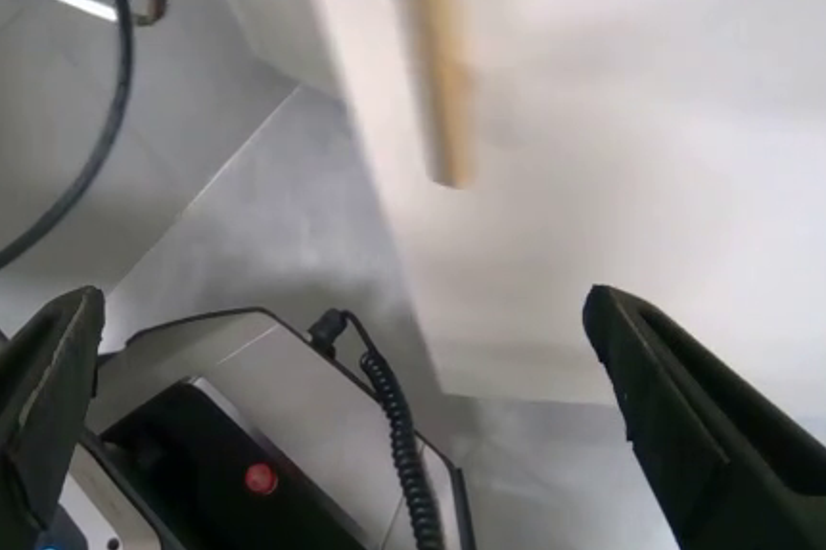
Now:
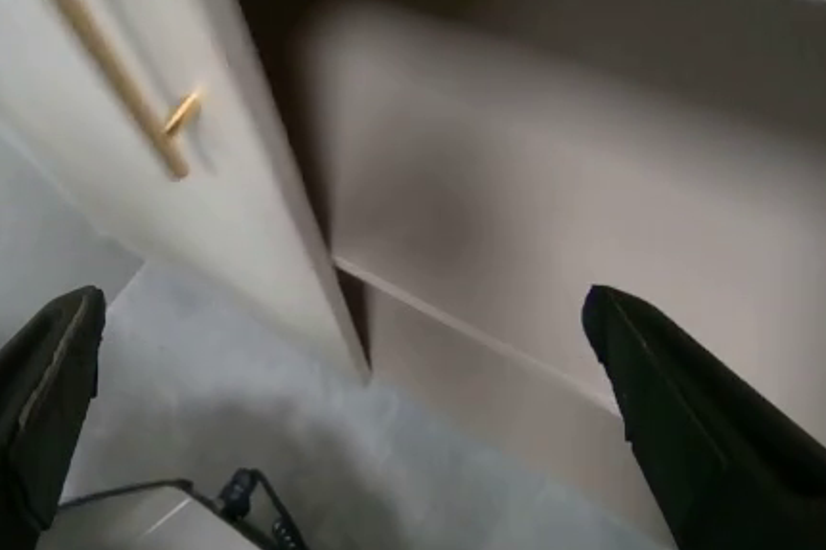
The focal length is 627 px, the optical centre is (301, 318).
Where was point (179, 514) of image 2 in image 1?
[266, 338]
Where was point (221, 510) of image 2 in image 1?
[309, 341]
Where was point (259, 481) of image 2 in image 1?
[349, 321]
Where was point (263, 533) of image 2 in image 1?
[347, 371]
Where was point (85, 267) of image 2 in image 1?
[191, 127]
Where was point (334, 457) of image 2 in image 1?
[420, 333]
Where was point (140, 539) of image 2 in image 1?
[225, 360]
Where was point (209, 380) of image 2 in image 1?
[301, 250]
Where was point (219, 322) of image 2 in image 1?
[317, 195]
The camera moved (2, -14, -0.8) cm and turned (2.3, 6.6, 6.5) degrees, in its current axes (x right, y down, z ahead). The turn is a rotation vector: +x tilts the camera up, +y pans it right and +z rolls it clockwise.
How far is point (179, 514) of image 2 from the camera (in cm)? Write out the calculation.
Same point in image 1: (266, 338)
Lens distortion: small
Without the rotation = (266, 338) rotated by (-2.3, -6.6, -6.5) degrees = (197, 372)
Parallax in y = 372 − 514 = -142 px
Pixels from centre = 372 − 318 = 54 px
Depth = (focal length × move down − pixels from centre × move ahead) ÷ parallax = (627 × (-14) − 54 × (-0.8)) ÷ (-142) = (-8778 − (-43.2)) ÷ (-142) = -8734.8 ÷ (-142) = 61.5 cm
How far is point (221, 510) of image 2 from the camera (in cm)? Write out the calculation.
Same point in image 1: (309, 341)
Lens distortion: small
Without the rotation = (309, 341) rotated by (-2.3, -6.6, -6.5) degrees = (241, 369)
Parallax in y = 369 − 510 = -141 px
Pixels from centre = 369 − 318 = 51 px
Depth = (focal length × move down − pixels from centre × move ahead) ÷ parallax = (627 × (-14) − 51 × (-0.8)) ÷ (-141) = (-8778 − (-40.8)) ÷ (-141) = -8737.2 ÷ (-141) = 62.0 cm
